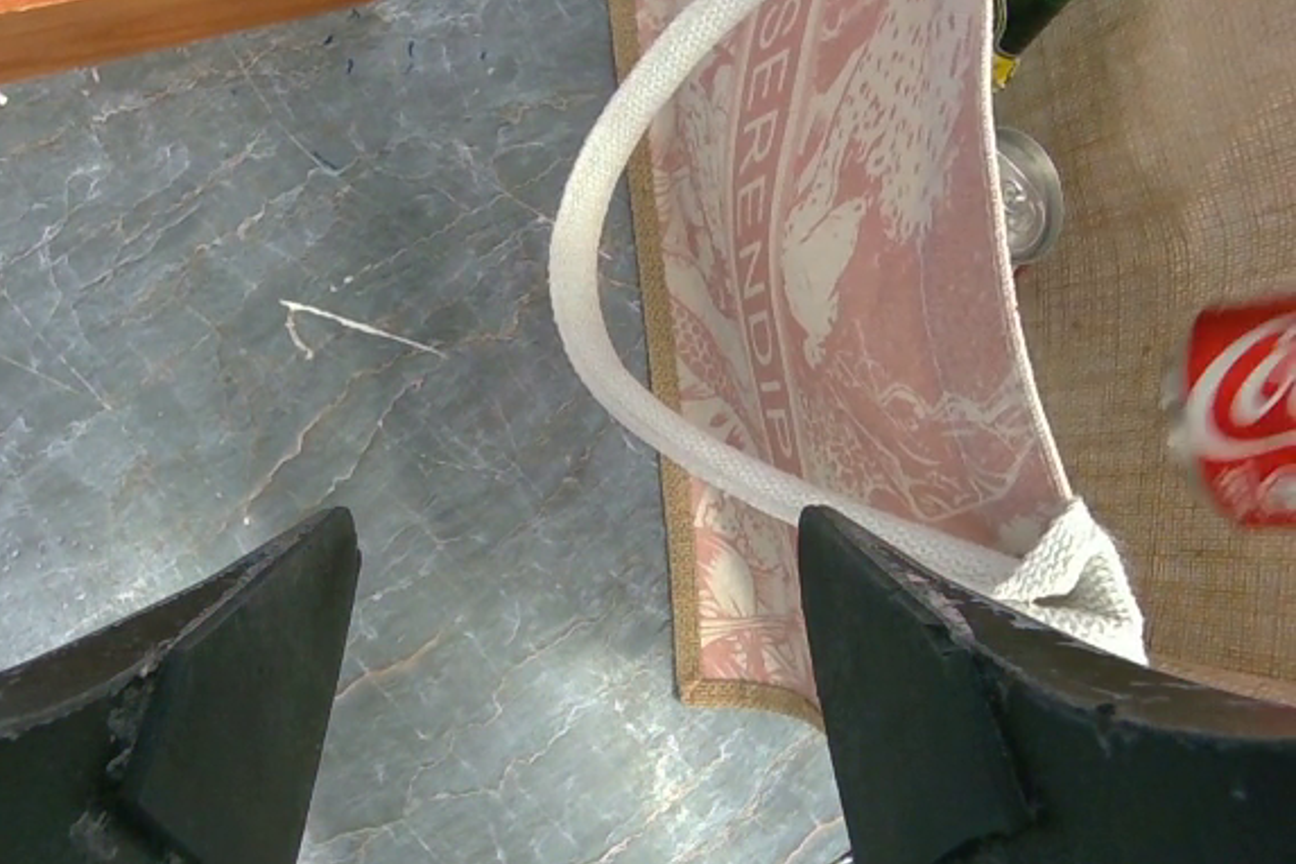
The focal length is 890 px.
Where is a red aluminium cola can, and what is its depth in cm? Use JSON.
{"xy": [1233, 376], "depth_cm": 30.0}
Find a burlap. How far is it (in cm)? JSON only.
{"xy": [1156, 91], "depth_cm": 31.8}
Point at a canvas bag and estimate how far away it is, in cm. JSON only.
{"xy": [930, 200], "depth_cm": 20.0}
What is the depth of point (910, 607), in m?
0.10
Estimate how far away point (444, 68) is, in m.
0.38
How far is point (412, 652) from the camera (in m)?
0.36
